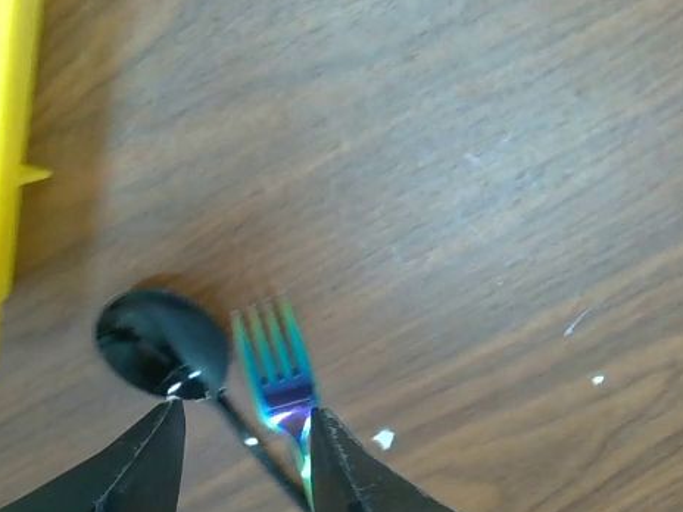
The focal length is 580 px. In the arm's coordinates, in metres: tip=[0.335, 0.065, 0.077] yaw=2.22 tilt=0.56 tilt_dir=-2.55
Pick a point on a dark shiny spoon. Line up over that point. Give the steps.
Dark shiny spoon: pixel (165, 346)
Spot straight below the gripper: (246, 341)
Gap right in the picture ~ -0.027 m
Gap up in the picture ~ 0.004 m
Picture right, in the arm's axes = (cos(yaw), sin(yaw)) = (cos(2.22), sin(2.22)) = (-0.605, 0.797)
Picture up, in the arm's axes = (-sin(yaw), cos(yaw)) = (-0.797, -0.605)
Move = gap right * picture right + gap up * picture up = -0.027 * (-0.605, 0.797) + 0.004 * (-0.797, -0.605) = (0.013, -0.024) m
Target = tip + move = (0.335, 0.065) + (0.013, -0.024) = (0.348, 0.041) m
Distance to move = sqrt(0.013**2 + (-0.024)**2) = 0.027 m
Lined up already (within 0.02 m)? 0.027 >= 0.02, so no
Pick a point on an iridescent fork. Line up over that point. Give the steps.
Iridescent fork: pixel (270, 340)
Spot straight below the gripper: (246, 341)
Gap right in the picture ~ 0.009 m
Gap up in the picture ~ 0.001 m
Picture right, in the arm's axes = (cos(yaw), sin(yaw)) = (cos(2.22), sin(2.22)) = (-0.605, 0.797)
Picture up, in the arm's axes = (-sin(yaw), cos(yaw)) = (-0.797, -0.605)
Move = gap right * picture right + gap up * picture up = 0.009 * (-0.605, 0.797) + 0.001 * (-0.797, -0.605) = (-0.006, 0.007) m
Target = tip + move = (0.335, 0.065) + (-0.006, 0.007) = (0.329, 0.072) m
Distance to move = sqrt((-0.006)**2 + 0.007**2) = 0.009 m
Lined up already (within 0.02 m)? 0.009 < 0.02, so yes
